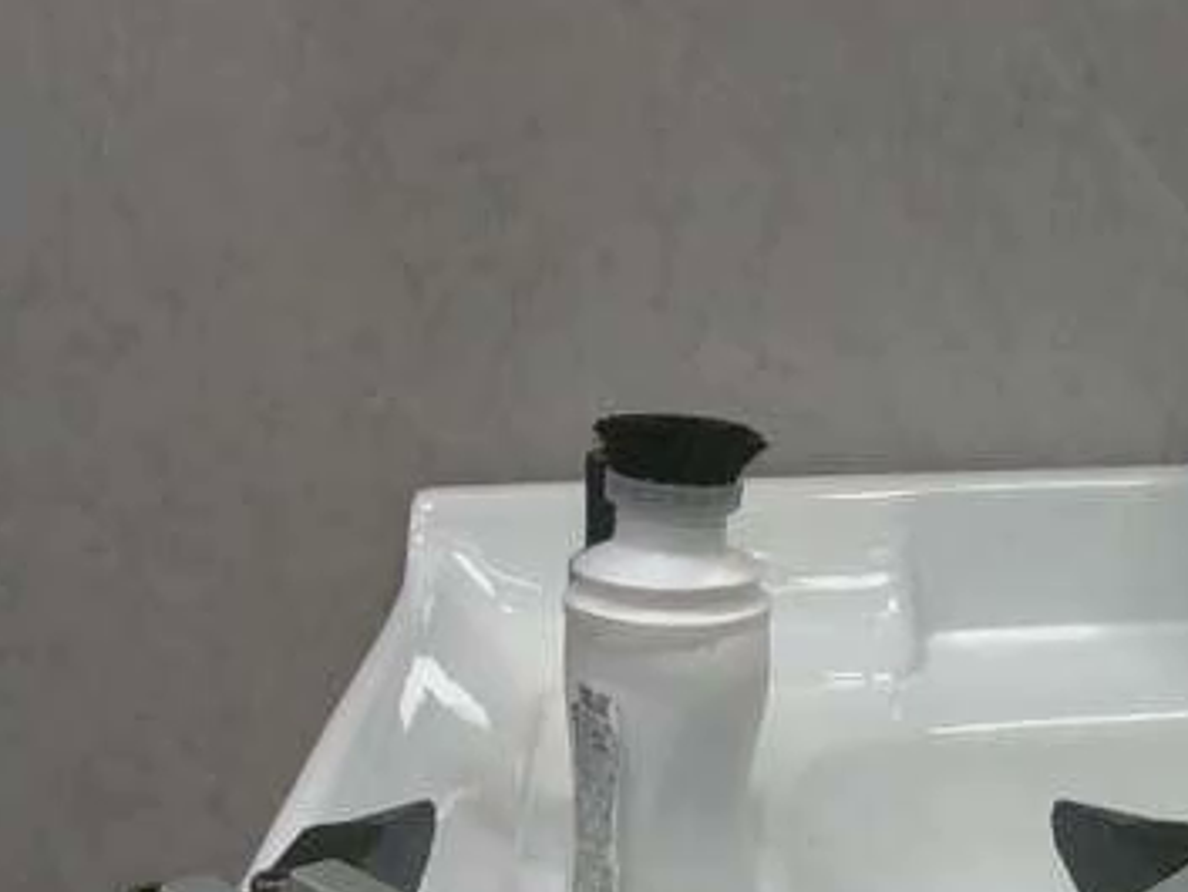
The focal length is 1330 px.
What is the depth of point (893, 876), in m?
0.480
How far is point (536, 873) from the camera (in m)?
0.389
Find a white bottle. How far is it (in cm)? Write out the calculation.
Position in the image: (668, 711)
Edge pixels: (567, 676), (769, 676)
Apparent size = 769 - 567 = 202 px
Physical size ≈ 3.9 cm
Distance from the camera = focal length * physical size / apparent size = 1330 * 3.9 / 202 = 25.7 cm
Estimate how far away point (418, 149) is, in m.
0.577
